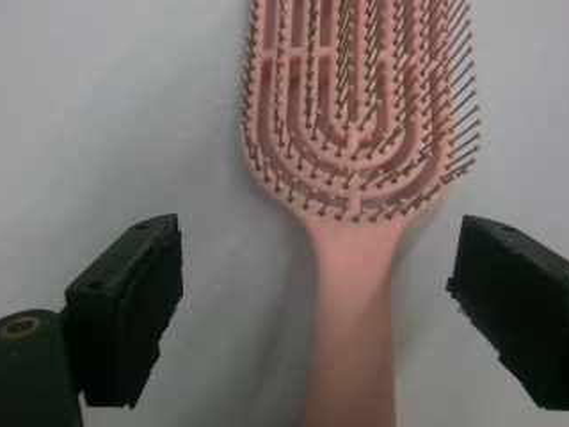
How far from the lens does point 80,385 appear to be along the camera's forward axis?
6.8 centimetres

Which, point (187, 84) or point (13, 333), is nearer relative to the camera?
point (13, 333)

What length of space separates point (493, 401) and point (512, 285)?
71 mm

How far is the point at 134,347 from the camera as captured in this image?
0.07 m

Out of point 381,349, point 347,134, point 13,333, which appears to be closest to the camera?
point 13,333

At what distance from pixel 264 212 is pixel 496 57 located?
10.7cm

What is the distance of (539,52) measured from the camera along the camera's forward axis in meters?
0.15

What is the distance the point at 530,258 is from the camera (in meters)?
0.07

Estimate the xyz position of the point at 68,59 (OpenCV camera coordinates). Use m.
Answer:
(-0.081, -0.058, 0.144)

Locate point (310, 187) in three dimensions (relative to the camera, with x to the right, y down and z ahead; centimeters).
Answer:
(0.8, -0.8, 12.1)

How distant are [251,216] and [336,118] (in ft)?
0.14

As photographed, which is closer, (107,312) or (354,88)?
(107,312)

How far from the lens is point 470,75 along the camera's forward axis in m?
0.14

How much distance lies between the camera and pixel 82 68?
143mm

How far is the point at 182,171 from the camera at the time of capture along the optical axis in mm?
138

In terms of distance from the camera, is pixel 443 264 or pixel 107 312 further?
pixel 443 264

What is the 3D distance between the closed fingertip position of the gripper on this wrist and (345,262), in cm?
1.2

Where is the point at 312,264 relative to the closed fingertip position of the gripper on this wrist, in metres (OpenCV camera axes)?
(0.000, 0.010, 0.019)

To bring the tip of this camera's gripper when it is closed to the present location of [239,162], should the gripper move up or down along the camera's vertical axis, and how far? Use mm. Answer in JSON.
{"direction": "up", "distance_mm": 26}

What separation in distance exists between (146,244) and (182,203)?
0.06 m

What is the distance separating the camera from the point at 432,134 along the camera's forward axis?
0.13 meters

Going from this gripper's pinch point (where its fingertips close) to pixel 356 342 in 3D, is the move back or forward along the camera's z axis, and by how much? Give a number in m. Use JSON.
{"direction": "back", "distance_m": 0.018}

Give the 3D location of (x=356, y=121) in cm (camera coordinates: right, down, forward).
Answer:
(2.3, -3.0, 12.5)

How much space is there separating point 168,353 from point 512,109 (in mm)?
151

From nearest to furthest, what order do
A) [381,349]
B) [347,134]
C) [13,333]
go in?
[13,333] < [381,349] < [347,134]

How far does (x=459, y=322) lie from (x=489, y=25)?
0.11 m

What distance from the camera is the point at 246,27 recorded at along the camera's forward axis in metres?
0.15
